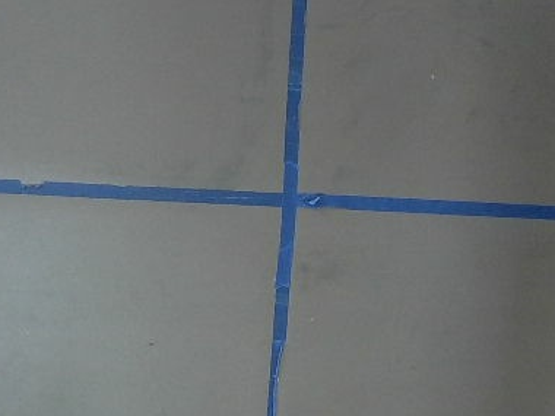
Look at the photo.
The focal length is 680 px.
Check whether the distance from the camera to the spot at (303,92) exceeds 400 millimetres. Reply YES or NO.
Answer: YES
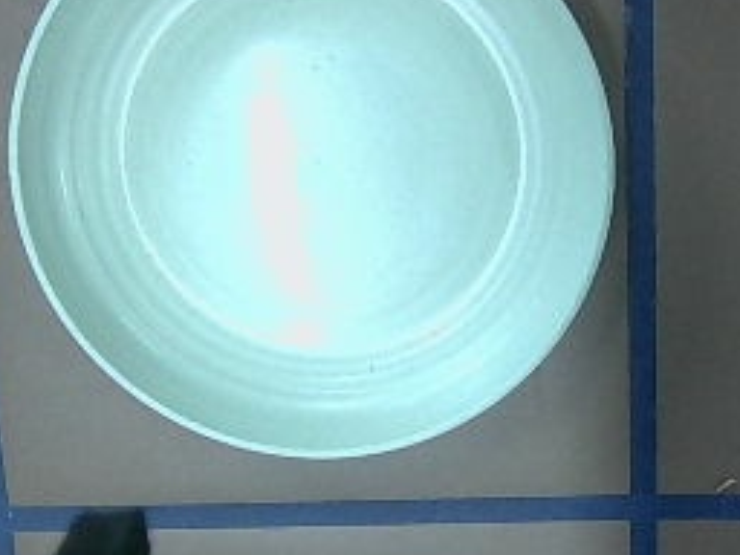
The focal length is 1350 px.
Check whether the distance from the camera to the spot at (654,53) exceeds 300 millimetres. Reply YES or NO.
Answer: YES
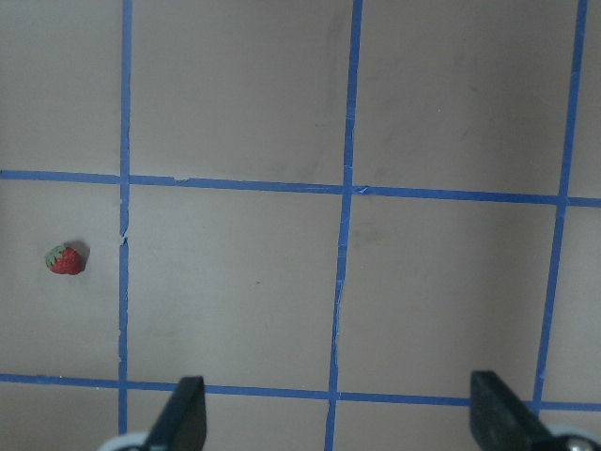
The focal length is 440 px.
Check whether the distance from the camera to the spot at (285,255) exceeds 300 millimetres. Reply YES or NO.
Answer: YES
